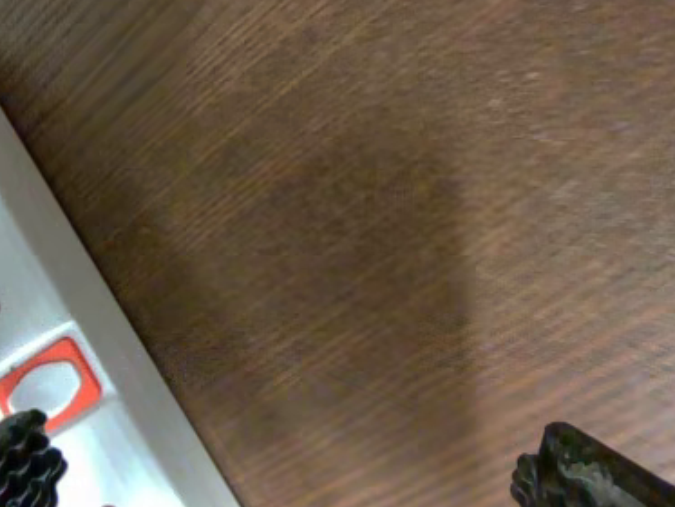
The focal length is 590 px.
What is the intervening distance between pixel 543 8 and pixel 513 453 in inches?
3.58

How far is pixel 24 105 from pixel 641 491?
0.519ft

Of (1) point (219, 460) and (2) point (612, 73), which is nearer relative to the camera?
(2) point (612, 73)

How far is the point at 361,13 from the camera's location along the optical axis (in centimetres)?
12.6

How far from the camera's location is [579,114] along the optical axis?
0.117m

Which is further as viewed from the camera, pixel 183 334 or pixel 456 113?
pixel 183 334

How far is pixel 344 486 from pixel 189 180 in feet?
0.264

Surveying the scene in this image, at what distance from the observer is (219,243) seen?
5.50 inches

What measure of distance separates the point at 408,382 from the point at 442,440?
0.047 feet

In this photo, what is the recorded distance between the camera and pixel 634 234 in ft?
0.384

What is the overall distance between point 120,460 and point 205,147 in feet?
0.239

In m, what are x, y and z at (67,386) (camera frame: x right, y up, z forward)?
(-0.059, -0.029, 0.125)

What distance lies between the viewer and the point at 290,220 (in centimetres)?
13.5

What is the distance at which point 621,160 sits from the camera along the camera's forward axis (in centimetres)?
11.6

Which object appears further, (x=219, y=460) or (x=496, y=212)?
(x=219, y=460)

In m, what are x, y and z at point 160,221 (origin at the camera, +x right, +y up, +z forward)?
(-0.044, 0.008, 0.143)

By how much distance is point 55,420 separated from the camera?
12.5 cm

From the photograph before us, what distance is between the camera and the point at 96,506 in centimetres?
12.5

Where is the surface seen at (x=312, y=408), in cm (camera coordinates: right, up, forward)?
(-0.6, -3.6, 13.7)

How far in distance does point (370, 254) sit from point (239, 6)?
0.213 feet

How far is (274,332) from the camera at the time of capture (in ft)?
0.453
